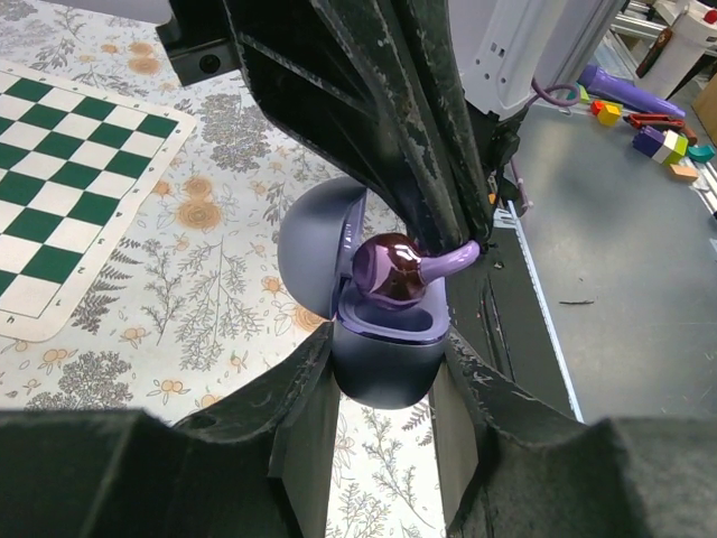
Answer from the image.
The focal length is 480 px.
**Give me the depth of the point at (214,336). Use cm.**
approximately 44.9 centimeters

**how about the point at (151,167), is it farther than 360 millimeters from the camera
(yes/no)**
yes

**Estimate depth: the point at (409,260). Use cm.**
approximately 10.5 centimeters

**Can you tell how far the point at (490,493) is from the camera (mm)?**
approximately 57 millimeters

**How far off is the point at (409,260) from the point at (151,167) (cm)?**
approximately 52.7 centimeters

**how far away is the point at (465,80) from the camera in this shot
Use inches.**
approximately 19.4 inches

